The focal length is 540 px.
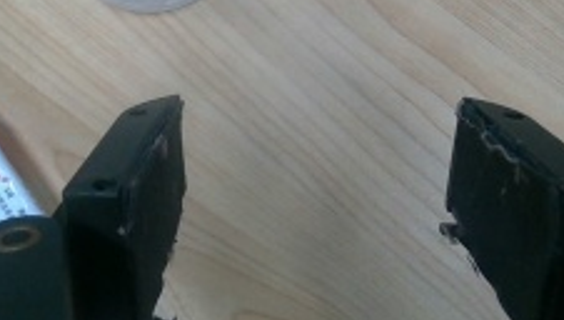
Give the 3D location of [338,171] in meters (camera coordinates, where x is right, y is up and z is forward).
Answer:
(0.018, -0.003, 0.180)

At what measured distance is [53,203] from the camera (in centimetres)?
16.8

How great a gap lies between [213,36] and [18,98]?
68 millimetres

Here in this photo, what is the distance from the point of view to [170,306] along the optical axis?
0.538 feet

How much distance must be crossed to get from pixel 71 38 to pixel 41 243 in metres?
0.133

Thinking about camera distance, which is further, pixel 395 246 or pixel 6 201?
pixel 395 246

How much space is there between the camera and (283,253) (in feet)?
0.563

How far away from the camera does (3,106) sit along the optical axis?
17.3 cm

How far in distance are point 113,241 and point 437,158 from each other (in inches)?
5.35

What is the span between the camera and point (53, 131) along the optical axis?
0.173 m

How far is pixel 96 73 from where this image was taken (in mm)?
179

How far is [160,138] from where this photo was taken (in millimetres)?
89

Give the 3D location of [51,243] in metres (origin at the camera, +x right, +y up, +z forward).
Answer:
(-0.028, -0.010, 0.067)

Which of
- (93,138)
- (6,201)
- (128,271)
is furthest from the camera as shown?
(93,138)

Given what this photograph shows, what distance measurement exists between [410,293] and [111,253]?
12.2cm

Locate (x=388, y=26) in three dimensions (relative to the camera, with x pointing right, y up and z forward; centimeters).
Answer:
(3.8, 4.9, 19.5)

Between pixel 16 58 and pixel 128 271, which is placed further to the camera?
pixel 16 58

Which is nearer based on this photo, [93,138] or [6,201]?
[6,201]

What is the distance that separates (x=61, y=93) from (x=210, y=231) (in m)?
0.068

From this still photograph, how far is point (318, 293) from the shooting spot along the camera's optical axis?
0.557 ft

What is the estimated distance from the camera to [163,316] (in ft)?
0.536

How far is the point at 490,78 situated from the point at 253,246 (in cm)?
10.3

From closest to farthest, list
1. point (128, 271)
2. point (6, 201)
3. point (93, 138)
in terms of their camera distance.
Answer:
point (128, 271), point (6, 201), point (93, 138)
